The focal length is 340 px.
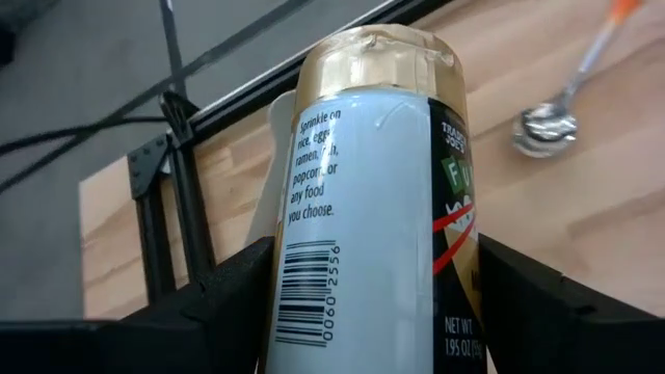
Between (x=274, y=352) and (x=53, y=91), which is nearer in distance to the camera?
(x=274, y=352)

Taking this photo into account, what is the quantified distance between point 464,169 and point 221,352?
0.231 feet

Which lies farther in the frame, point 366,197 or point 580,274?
point 580,274

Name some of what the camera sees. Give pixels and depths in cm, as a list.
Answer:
- seasoning jar (379, 197): 7.6 cm

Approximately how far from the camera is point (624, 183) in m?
0.241

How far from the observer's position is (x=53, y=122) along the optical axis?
6.974 ft

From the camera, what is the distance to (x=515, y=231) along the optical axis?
0.850ft

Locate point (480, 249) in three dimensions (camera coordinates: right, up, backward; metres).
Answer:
(0.039, -0.016, -0.091)

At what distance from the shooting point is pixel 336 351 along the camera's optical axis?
67 millimetres

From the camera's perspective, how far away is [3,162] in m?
2.223

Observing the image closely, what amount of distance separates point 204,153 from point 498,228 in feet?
1.053

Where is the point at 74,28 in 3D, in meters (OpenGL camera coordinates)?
(-1.809, 1.118, -2.304)

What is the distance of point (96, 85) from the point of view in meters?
2.056

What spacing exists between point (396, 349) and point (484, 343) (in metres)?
0.027

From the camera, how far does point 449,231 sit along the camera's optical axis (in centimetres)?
7.7

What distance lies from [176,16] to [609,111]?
7.376ft

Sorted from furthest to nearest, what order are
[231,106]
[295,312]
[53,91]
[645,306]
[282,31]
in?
1. [53,91]
2. [282,31]
3. [231,106]
4. [645,306]
5. [295,312]

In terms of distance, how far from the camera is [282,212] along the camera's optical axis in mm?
93
